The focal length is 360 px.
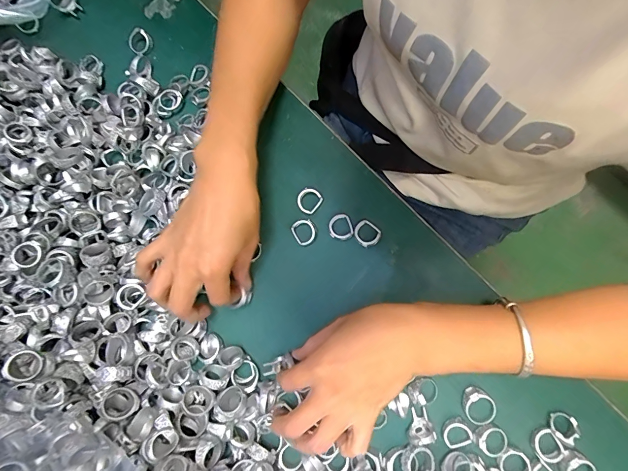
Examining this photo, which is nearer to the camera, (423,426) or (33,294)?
(423,426)

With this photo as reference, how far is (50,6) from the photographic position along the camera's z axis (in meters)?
0.40

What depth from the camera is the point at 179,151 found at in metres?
0.36

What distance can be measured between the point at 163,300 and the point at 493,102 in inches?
11.15

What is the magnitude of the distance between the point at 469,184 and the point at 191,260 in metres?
0.30

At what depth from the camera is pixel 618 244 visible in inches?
38.24

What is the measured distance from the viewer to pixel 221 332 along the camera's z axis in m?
0.35

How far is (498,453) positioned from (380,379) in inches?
5.56

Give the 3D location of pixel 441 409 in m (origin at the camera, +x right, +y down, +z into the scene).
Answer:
(0.110, 0.149, 0.314)

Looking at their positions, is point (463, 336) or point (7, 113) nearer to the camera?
point (463, 336)

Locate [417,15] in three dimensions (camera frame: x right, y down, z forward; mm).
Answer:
(68, -144, 227)

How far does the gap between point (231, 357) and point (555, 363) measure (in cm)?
26.4

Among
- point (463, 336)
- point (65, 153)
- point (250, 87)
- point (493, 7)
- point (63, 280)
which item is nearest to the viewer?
point (493, 7)

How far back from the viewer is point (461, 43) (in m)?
0.22

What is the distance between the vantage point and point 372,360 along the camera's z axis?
0.26m

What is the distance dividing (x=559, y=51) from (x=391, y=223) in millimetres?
185

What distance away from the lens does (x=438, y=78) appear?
0.25 m

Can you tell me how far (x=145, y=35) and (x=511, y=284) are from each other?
3.344 feet

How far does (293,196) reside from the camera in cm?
34.7

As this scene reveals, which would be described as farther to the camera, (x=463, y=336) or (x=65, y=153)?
(x=65, y=153)

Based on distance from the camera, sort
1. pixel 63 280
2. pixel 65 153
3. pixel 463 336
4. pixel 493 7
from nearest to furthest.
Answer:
pixel 493 7 < pixel 463 336 < pixel 63 280 < pixel 65 153

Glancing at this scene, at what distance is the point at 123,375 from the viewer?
1.016 ft

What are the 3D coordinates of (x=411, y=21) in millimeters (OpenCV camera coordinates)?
(65, -143, 234)
